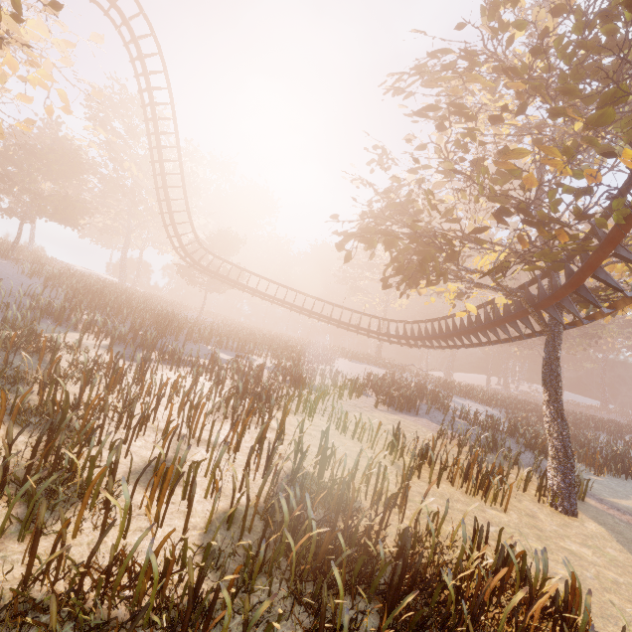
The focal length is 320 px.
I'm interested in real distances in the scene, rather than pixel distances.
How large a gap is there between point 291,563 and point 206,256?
36958mm

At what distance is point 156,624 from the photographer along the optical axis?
368cm

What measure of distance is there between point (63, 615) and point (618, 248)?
13240mm

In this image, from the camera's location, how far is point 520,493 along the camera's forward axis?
11.2 m

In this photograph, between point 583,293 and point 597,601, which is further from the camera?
point 583,293

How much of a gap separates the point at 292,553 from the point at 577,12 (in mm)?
15448

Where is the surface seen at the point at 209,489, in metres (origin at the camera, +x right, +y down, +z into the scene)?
(-2.09, 3.39, 6.22)

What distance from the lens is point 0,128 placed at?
23.9ft

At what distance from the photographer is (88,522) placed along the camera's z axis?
491 cm

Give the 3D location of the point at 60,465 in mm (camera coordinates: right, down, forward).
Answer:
(-4748, 2773, 5883)

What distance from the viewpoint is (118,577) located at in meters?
3.75

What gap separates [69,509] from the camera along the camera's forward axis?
197 inches

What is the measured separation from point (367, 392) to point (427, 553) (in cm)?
1579

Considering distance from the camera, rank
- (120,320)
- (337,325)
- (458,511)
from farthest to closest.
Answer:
(337,325), (120,320), (458,511)

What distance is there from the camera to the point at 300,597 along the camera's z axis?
4645 mm

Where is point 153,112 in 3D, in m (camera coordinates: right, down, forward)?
(-11.24, -14.05, 21.94)

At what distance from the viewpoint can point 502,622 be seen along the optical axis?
15.6 feet

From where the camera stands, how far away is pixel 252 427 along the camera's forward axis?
33.9ft

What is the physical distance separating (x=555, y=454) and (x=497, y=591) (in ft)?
23.2

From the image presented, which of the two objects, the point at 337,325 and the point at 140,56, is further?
the point at 337,325

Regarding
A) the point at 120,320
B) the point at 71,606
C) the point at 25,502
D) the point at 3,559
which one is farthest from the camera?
the point at 120,320

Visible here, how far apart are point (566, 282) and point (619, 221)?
2.81m

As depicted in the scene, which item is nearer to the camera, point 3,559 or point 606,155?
point 3,559
